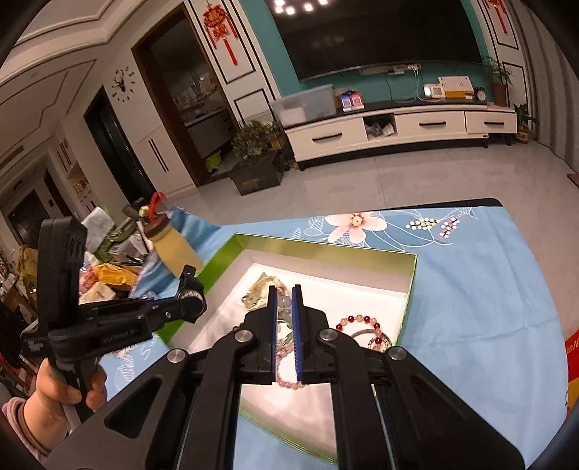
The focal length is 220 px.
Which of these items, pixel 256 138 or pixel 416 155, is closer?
pixel 416 155

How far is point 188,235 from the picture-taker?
47.6 cm

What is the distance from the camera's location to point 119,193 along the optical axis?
9.817ft

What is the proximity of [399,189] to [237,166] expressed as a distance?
1.285m

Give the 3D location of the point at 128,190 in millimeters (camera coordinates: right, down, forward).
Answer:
(-2731, -779, 3106)

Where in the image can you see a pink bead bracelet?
[286, 380]

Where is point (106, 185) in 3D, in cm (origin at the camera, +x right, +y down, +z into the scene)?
(-300.8, -83.3, 277.3)

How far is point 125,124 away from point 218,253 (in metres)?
3.175

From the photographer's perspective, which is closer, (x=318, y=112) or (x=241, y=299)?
(x=241, y=299)

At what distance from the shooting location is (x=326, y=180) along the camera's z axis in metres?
1.544

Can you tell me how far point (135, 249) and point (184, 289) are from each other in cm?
40.6

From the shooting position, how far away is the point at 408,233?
1.053 ft

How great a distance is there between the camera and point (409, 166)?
132.1 centimetres

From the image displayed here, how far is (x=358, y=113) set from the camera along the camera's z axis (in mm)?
1361

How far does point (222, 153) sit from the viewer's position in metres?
3.253

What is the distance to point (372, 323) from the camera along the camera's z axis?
228mm

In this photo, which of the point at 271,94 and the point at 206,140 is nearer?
the point at 271,94

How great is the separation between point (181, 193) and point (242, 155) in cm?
134.7
